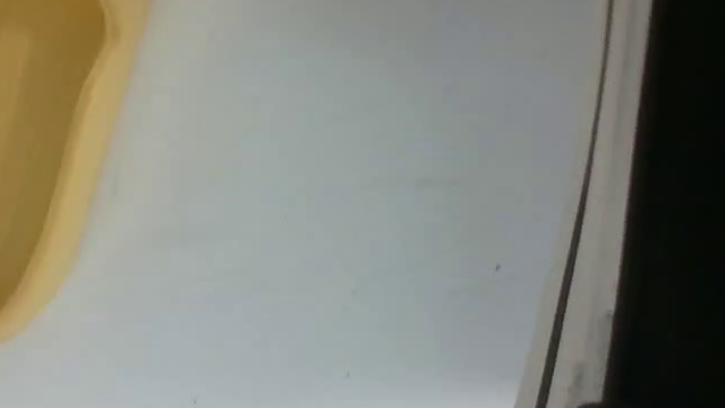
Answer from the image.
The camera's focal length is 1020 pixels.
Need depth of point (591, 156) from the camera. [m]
0.300 meters
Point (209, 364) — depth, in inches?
11.9 inches
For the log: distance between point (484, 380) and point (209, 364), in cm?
8.2 centimeters
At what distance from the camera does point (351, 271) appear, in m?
0.299 meters
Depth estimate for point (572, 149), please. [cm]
29.7 centimeters
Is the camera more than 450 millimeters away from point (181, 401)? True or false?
false
